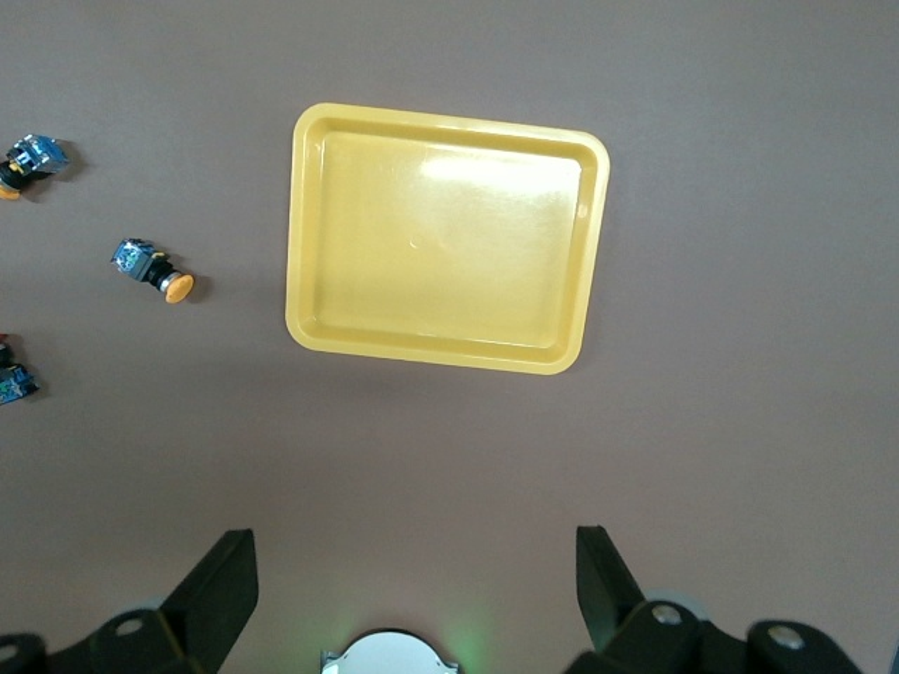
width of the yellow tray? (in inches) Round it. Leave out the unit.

13

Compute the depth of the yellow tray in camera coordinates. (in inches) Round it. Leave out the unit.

24

